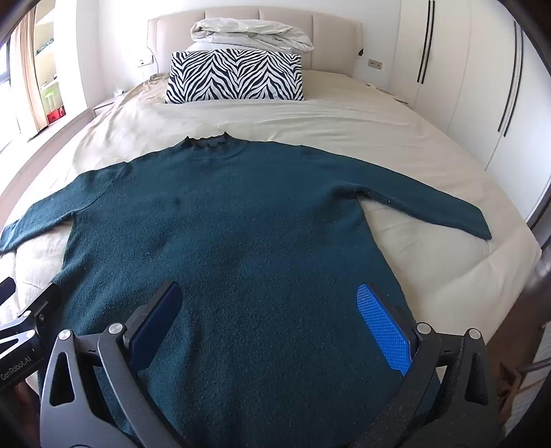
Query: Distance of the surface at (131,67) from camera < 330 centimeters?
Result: yep
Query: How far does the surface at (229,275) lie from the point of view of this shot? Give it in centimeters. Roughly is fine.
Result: ~25 centimeters
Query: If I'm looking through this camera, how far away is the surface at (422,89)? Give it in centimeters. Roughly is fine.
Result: ~147 centimeters
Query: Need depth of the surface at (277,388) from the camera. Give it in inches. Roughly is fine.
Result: ~6 inches
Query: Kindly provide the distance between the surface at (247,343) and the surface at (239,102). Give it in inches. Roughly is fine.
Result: ~34 inches
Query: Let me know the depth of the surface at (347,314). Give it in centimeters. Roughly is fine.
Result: ~22 centimeters
